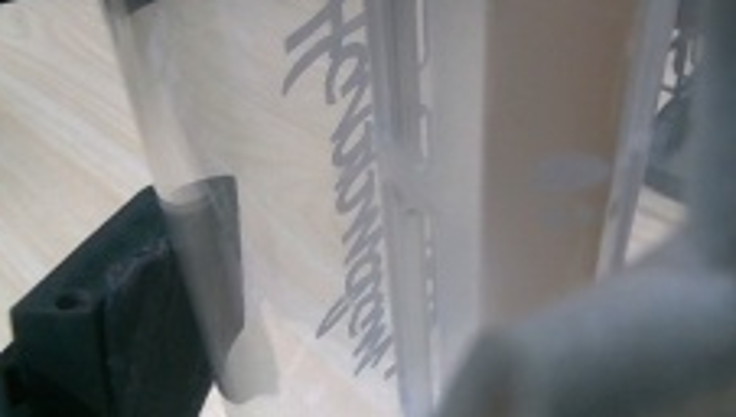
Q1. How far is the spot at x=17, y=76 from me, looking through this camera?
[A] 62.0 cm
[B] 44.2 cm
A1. B

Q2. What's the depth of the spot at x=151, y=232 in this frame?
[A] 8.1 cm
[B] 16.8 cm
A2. A

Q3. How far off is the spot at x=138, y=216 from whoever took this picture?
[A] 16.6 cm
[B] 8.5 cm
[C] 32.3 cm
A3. B

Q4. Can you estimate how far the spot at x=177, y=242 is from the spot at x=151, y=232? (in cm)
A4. 0.3 cm

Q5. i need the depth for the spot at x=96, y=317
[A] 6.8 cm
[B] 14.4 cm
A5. A

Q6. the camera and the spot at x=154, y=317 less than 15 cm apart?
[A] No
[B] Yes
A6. B

